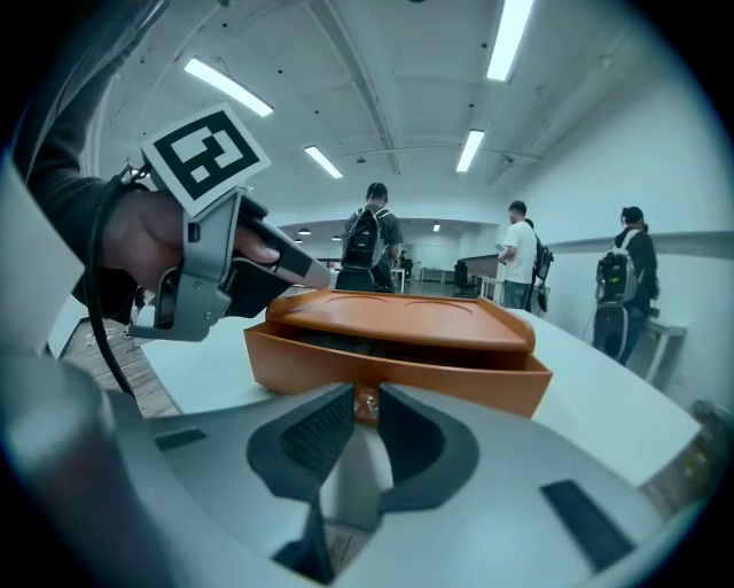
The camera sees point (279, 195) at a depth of 465.2 centimetres.
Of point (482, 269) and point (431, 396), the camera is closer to point (431, 396).
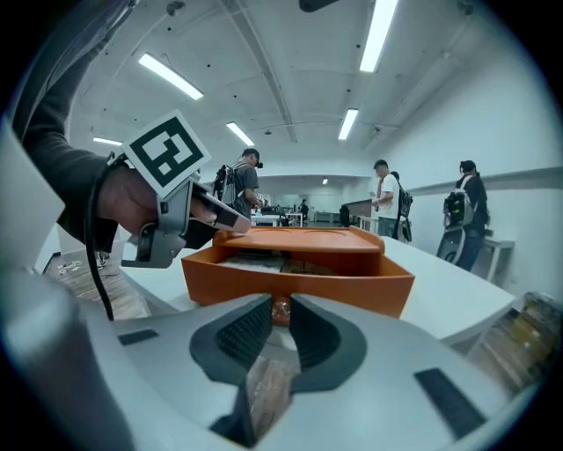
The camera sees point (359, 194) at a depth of 465.9 centimetres.
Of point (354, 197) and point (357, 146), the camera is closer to point (357, 146).
